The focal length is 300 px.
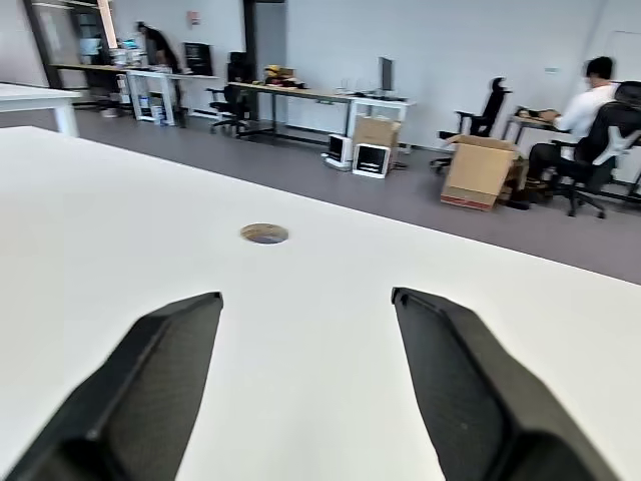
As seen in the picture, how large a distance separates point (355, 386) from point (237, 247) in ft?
0.587

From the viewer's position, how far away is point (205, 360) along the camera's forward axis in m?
0.091

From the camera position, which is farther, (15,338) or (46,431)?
(15,338)

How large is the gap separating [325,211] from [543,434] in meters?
0.349

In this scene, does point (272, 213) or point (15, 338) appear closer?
point (15, 338)

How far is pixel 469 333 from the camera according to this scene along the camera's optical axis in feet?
0.213

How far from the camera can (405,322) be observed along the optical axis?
0.308 ft

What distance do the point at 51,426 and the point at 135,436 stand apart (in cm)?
1.3

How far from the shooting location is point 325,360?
0.617 feet

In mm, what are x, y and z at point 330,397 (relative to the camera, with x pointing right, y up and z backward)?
(6, -75, -168)

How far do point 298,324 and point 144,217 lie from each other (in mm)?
236

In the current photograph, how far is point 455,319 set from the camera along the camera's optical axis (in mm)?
69

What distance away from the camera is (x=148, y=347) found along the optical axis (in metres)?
0.062

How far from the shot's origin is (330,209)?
1.274 feet

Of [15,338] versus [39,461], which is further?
[15,338]

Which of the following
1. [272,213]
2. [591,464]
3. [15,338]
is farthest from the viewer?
[272,213]

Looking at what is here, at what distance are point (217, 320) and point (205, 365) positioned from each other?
14 millimetres

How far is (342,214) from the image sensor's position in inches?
14.98

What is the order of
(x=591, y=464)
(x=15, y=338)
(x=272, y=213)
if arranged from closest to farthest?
(x=591, y=464) < (x=15, y=338) < (x=272, y=213)

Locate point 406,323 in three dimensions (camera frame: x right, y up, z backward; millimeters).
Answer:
(27, -19, -93)

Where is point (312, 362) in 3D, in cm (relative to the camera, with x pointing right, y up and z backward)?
(-0.3, -6.2, -18.6)

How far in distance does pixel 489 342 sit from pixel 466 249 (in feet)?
0.985

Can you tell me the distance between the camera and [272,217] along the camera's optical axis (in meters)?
0.357
